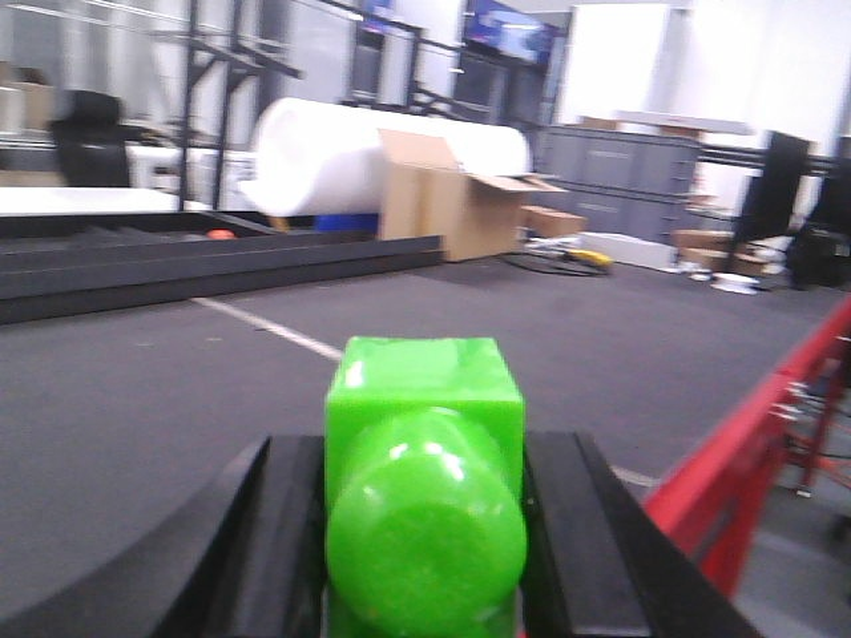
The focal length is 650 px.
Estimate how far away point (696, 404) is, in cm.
99.5
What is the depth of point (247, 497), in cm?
10.3
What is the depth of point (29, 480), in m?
0.609
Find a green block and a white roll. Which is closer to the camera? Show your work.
Green block: at (423, 435), depth ~ 9.6 cm
White roll: at (321, 160), depth ~ 195.0 cm
Depths: 9.6 < 195.0
Closer to the camera: green block
